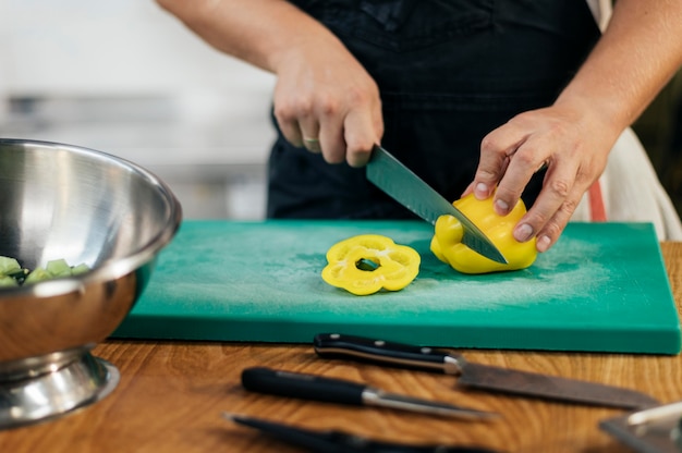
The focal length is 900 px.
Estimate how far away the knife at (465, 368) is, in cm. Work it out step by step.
Opposite edges: (315, 335), (651, 407)
Physical size across the line of sight ≈ 38.5 cm
Size in pixels = sqrt((651 - 315)^2 + (407 - 335)^2) = 344 px
Depth = focal length * physical size / size in pixels = 900 * 38.5 / 344 = 100.7 cm
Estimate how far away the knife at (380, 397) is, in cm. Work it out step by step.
Opposite edges: (241, 376), (491, 415)
Physical size across the line of sight ≈ 27.0 cm
Size in pixels = sqrt((491 - 241)^2 + (415 - 376)^2) = 253 px
Depth = focal length * physical size / size in pixels = 900 * 27.0 / 253 = 96.0 cm
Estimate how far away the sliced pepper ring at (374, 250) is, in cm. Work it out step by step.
Opposite edges: (322, 269), (419, 269)
Physical size across the line of sight ≈ 14.0 cm
Size in pixels = 419 - 322 = 97 px
Depth = focal length * physical size / size in pixels = 900 * 14.0 / 97 = 129.9 cm
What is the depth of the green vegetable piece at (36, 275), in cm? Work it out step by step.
Opposite edges: (23, 283), (52, 275)
Physical size across the line of sight ≈ 3.5 cm
Size in pixels = sqrt((52 - 23)^2 + (283 - 275)^2) = 30 px
Depth = focal length * physical size / size in pixels = 900 * 3.5 / 30 = 105.0 cm
